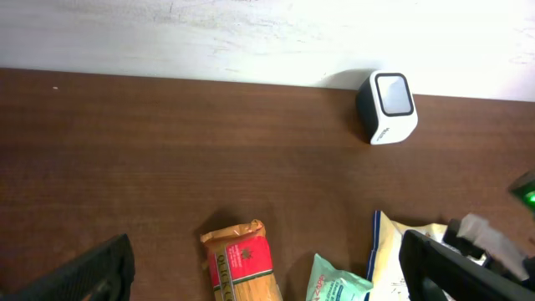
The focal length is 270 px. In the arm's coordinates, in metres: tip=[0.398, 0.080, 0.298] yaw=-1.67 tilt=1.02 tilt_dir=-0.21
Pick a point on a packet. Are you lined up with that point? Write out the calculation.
Packet: pixel (335, 284)
Going straight down, the gripper lands at: (225, 299)
Offset right in the picture ≈ 0.142 m
Offset up in the picture ≈ 0.017 m
Picture right, in the arm's axes = (cos(yaw), sin(yaw)) = (cos(-1.67), sin(-1.67)) = (-0.099, -0.995)
Picture up, in the arm's axes = (-sin(yaw), cos(yaw)) = (0.995, -0.099)
Move = offset right · picture right + offset up · picture up = 0.142 · (-0.099, -0.995) + 0.017 · (0.995, -0.099) = (0.003, -0.143) m
Target = tip + move = (0.398, 0.080) + (0.003, -0.143) = (0.401, -0.063) m
Length of the move = √(0.003² + (-0.143)²) = 0.143 m
Lined up (within 0.02 m)? 0.143 ≥ 0.02, so no
